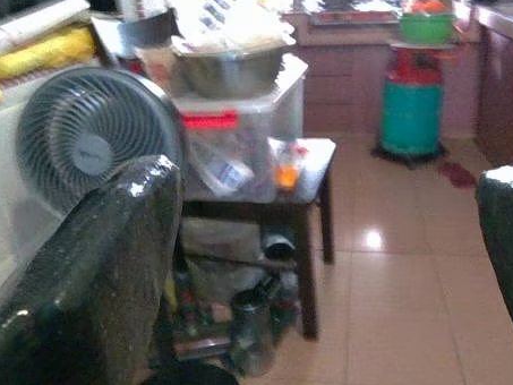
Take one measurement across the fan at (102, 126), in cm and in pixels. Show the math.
True size ≈ 24.6 cm
Opposite edges: (19, 159), (168, 101)
Size in the image = sqrt((168 - 19)^2 + (159 - 101)^2) = 160 px
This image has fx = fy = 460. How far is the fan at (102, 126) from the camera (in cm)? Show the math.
Distance = focal length * true size / size in the image = 460 * 24.6 / 160 = 70.7 cm
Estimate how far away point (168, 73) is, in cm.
107.4
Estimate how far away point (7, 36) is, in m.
0.80
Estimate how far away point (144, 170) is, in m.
0.09
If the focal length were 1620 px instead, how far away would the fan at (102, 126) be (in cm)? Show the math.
Distance = focal length * true size / size in the image = 1620 * 24.6 / 160 = 249.1 cm
